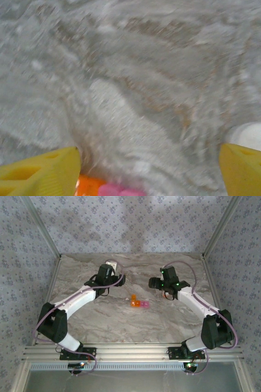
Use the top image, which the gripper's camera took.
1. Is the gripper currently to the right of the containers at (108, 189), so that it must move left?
Yes.
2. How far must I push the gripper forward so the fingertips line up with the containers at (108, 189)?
3.0 inches.
